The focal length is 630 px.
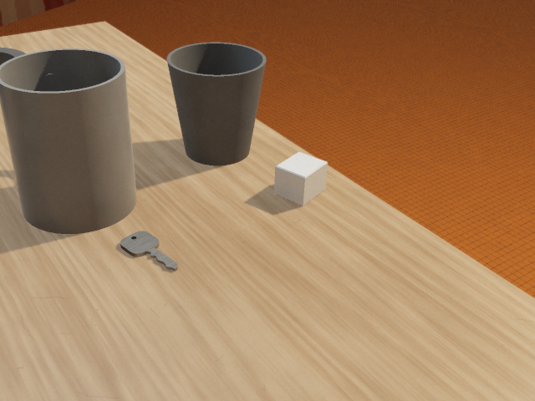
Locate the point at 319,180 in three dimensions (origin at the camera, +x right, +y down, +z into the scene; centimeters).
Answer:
(4.4, -1.7, 53.3)

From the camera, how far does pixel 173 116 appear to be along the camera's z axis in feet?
2.18

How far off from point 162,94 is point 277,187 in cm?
24.5

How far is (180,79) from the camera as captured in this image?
53.3 cm

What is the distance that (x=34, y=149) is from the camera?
44.4 cm

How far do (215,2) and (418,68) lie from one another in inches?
67.98

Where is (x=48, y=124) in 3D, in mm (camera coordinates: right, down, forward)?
(-149, -52, 431)

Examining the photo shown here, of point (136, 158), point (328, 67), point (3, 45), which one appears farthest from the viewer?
point (328, 67)

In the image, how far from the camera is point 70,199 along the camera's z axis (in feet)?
1.52

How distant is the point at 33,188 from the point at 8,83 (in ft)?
0.27

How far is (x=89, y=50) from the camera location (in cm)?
49.3

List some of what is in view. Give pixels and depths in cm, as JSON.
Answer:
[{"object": "key", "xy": [145, 246], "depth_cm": 46.4}, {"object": "mug", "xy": [69, 138], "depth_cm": 43.9}]

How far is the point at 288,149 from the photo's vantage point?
0.61m

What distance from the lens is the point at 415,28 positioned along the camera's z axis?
13.679ft

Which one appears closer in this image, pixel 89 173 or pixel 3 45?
pixel 89 173

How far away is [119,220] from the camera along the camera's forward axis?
0.50 m

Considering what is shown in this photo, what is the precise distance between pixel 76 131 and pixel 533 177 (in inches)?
94.30

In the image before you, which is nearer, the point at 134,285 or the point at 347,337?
the point at 347,337
